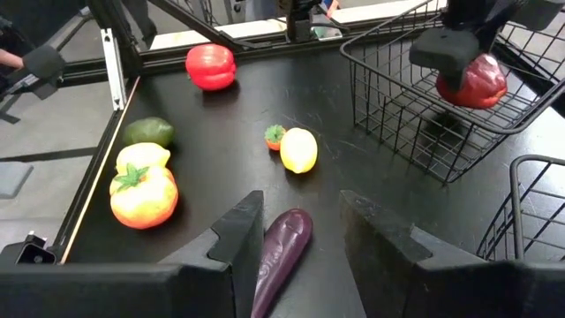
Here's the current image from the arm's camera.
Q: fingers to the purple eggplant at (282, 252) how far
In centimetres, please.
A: roughly 19.5 centimetres
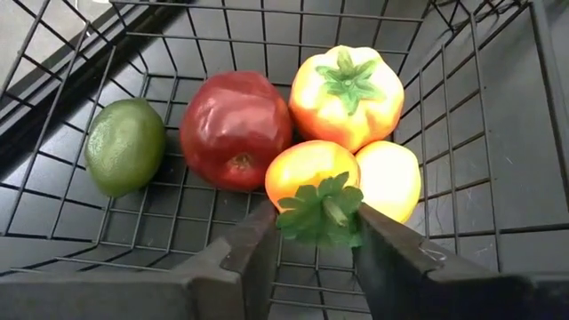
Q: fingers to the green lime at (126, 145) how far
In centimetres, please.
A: roughly 15.0 centimetres
